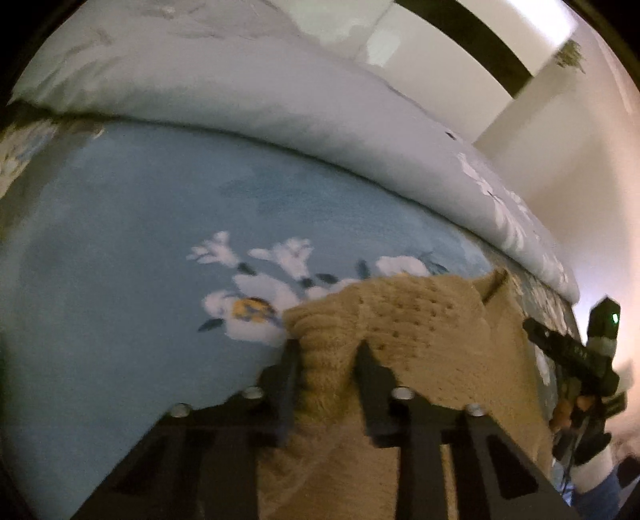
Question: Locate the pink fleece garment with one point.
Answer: Not in this picture.

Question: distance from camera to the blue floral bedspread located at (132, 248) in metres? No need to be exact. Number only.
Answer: 0.12

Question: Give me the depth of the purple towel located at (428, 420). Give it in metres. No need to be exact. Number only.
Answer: Not in frame.

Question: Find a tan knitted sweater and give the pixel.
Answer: (423, 332)

